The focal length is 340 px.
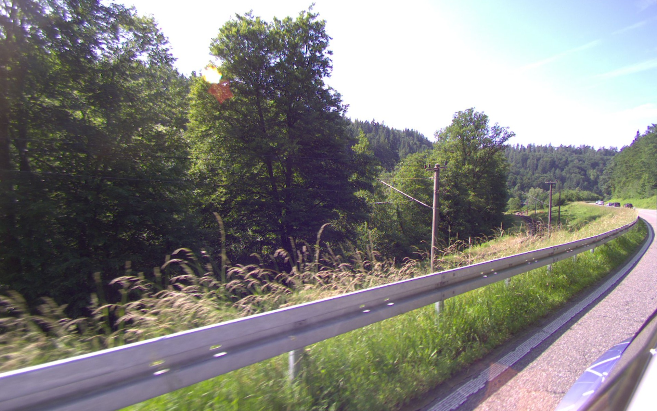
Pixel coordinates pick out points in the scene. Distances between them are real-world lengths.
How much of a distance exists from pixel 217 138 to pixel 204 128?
6.62ft

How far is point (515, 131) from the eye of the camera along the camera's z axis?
75.7m

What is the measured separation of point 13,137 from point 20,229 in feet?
25.0

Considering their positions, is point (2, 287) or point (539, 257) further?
point (2, 287)

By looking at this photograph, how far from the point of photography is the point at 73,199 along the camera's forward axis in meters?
17.2

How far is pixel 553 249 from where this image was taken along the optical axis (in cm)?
621

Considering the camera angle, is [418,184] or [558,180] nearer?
[558,180]

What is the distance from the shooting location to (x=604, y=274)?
735cm

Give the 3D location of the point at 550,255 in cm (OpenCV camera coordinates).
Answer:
(415, 95, 624)

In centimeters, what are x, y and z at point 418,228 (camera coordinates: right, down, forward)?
(1464, 400, 5253)

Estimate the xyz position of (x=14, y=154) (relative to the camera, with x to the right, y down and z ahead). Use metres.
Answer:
(-17.99, -2.62, 19.72)

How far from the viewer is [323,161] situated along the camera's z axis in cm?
3048

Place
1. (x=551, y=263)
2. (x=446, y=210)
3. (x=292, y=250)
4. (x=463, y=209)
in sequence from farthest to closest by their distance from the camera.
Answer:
(x=463, y=209), (x=446, y=210), (x=292, y=250), (x=551, y=263)

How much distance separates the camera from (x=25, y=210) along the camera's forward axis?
16.1 m

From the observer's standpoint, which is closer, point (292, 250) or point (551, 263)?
point (551, 263)

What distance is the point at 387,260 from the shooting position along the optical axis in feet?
140

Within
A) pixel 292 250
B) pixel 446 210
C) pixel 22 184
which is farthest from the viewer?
pixel 446 210

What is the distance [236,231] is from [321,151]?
10428 mm

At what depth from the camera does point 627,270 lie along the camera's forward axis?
7880 mm

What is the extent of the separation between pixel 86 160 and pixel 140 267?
7676 millimetres

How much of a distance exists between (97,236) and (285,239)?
16.9 m

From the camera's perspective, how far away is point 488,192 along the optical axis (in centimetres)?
7879

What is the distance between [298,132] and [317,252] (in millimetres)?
11996
